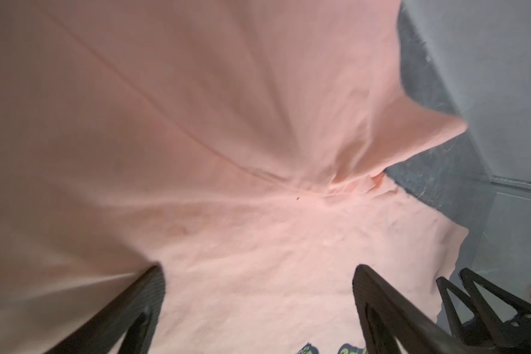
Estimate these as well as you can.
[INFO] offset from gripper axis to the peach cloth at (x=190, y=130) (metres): left 0.031 and up 0.060
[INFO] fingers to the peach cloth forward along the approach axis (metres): 0.030
